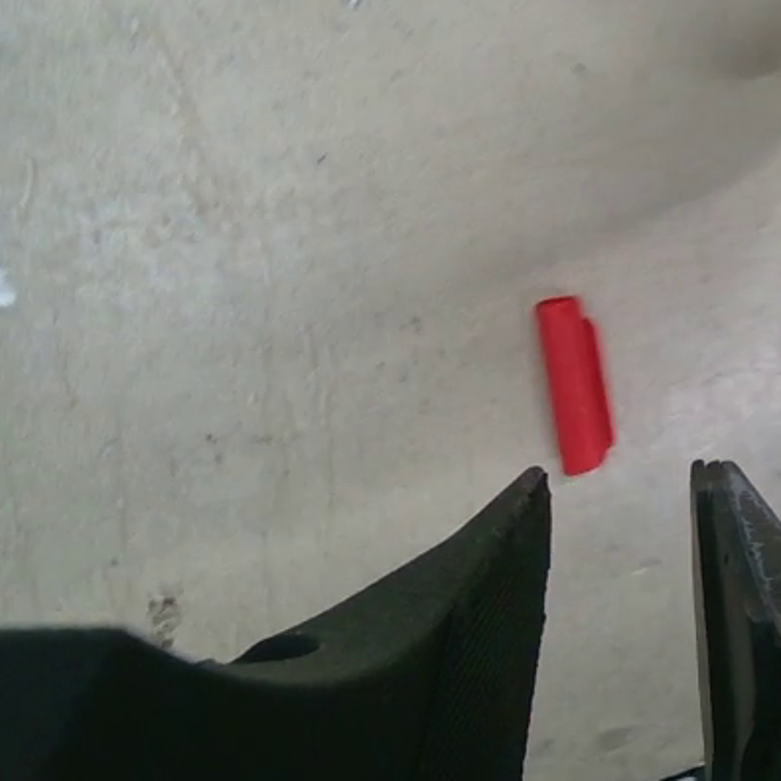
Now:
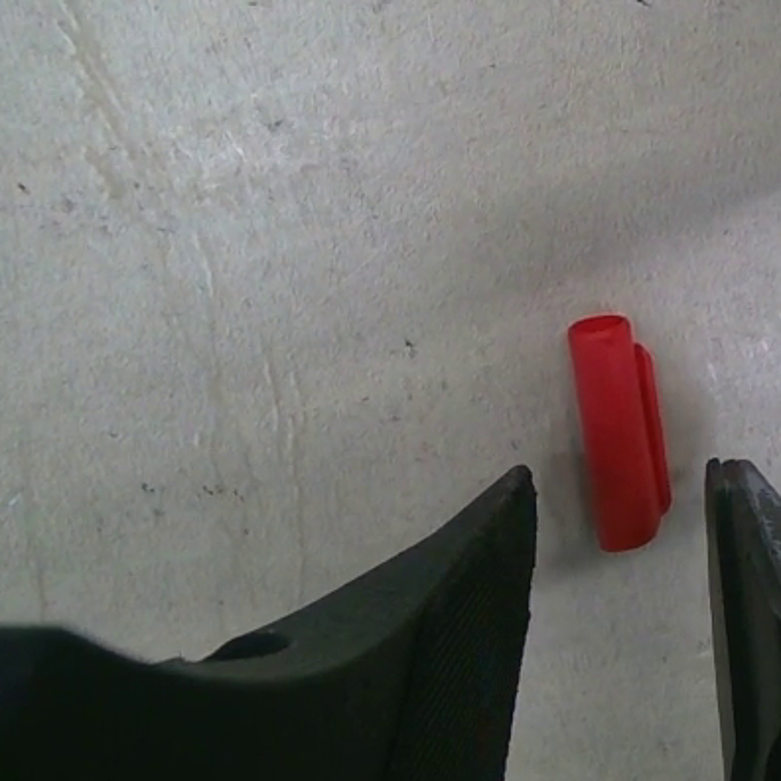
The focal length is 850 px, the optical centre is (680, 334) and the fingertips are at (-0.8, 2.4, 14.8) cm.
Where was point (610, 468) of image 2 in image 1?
[568, 415]
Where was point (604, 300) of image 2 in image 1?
[560, 285]
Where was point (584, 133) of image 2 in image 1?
[543, 163]
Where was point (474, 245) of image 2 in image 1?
[464, 246]
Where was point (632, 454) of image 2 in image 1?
[585, 404]
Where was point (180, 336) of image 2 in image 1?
[242, 318]
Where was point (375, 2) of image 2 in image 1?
[393, 73]
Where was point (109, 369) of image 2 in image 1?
[187, 344]
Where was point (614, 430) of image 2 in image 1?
[571, 386]
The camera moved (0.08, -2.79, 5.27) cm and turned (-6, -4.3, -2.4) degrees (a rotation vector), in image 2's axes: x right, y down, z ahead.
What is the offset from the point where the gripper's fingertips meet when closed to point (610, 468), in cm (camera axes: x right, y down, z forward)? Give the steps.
In image 1: (568, 415)
Lens distortion: small
With the camera's turn undone = (568, 415) rotated by (6, 4.3, 2.4) degrees = (631, 322)
Shift in y = 322 - 468 = -146 px
Pixels from centre = 322 - 334 = -12 px
Depth = (focal length * move down - pixels from centre * move ahead) / shift = (850 * (-2.79) - (-12) * 5.27) / (-146) = (-2371.5 - (-63.24)) / (-146) = -2308.26 / (-146) = 15.8 cm
Right of the camera = (x - centre x) * depth / focal length = (610 - 680) * 15.8 / 850 = -1.3 cm
Down from the camera = (y - centre y) * depth / focal length = (468 - 334) * 15.8 / 850 = 2.5 cm
From the fingertips = (right, down, depth) - fingertips = (-1.3, 2.5, 15.8) - (-0.8, 2.4, 14.8) = (-0.5, 0.1, 1.0) cm
Between the fingers? maybe
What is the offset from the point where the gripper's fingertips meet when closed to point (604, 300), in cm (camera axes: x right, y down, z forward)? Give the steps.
In image 1: (560, 285)
Lens distortion: small
With the camera's turn undone = (560, 285) rotated by (6, 4.3, 2.4) degrees = (628, 192)
Shift in y = 192 - 300 = -108 px
Pixels from centre = 192 - 334 = -142 px
Depth = (focal length * move down - pixels from centre * move ahead) / shift = (850 * (-2.79) - (-142) * 5.27) / (-108) = (-2371.5 - (-748.34)) / (-108) = -1623.16 / (-108) = 15.0 cm
Right of the camera = (x - centre x) * depth / focal length = (604 - 680) * 15.0 / 850 = -1.3 cm
Down from the camera = (y - centre y) * depth / focal length = (300 - 334) * 15.0 / 850 = -0.6 cm
From the fingertips = (right, down, depth) - fingertips = (-1.3, -0.6, 15.0) - (-0.8, 2.4, 14.8) = (-0.5, -3.0, 0.2) cm
Between the fingers? no
